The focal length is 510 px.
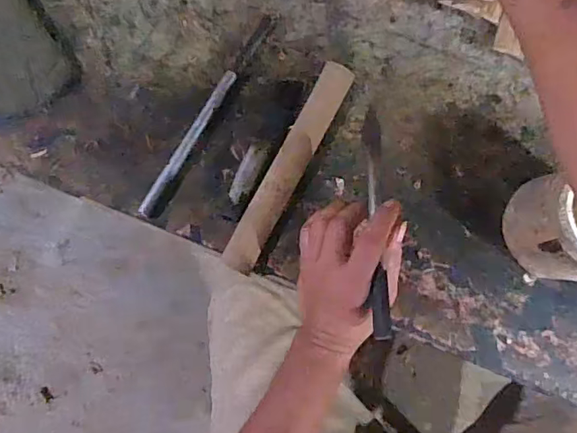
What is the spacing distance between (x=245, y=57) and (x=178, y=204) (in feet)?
0.555

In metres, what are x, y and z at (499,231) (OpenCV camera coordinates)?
(0.213, 0.016, 0.517)

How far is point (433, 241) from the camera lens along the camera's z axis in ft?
1.686

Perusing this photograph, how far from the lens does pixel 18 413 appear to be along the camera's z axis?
0.928 meters

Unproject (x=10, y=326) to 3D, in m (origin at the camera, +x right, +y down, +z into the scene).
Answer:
(-0.539, 0.214, 0.968)

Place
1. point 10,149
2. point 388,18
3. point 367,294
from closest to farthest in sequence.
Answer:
point 367,294, point 10,149, point 388,18

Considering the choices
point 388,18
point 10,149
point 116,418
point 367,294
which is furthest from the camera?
point 116,418

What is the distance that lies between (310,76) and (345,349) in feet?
0.922

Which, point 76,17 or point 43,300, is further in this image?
point 43,300

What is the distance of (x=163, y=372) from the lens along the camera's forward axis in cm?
96.7

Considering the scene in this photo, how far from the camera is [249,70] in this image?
1.734 feet

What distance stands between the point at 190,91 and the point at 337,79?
14.9cm

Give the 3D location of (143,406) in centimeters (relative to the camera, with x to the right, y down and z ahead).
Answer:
(-27.8, 36.6, 95.4)

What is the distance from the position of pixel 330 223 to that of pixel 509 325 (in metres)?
0.216

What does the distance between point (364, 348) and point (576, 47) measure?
0.763m

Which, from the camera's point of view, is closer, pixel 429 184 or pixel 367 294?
pixel 367 294

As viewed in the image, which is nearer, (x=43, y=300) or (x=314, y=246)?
(x=314, y=246)

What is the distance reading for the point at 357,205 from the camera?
0.448m

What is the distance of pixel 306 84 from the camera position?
53.5 centimetres

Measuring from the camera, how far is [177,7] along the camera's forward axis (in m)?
0.537

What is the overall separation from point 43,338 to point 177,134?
2.212 ft

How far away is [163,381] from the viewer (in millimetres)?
964

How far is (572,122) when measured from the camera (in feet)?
1.027
